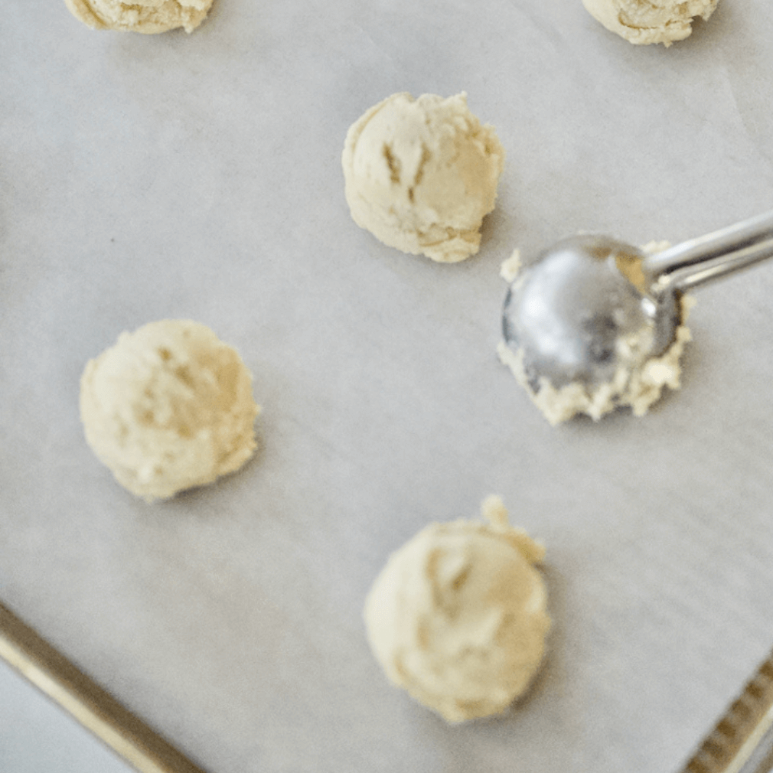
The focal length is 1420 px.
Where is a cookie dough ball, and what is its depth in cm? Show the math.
Pixel: (460, 615)
Edge pixels: (441, 715), (487, 500)
Apparent span = sqrt((487 - 441)^2 + (715 - 500)^2) = 220 px
Real span: about 4.7 cm
Distance from the camera = focal length * real span / apparent span = 1420 * 4.7 / 220 = 30.3 cm
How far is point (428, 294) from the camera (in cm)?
36.1
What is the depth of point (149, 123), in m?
0.388
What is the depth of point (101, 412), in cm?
33.3
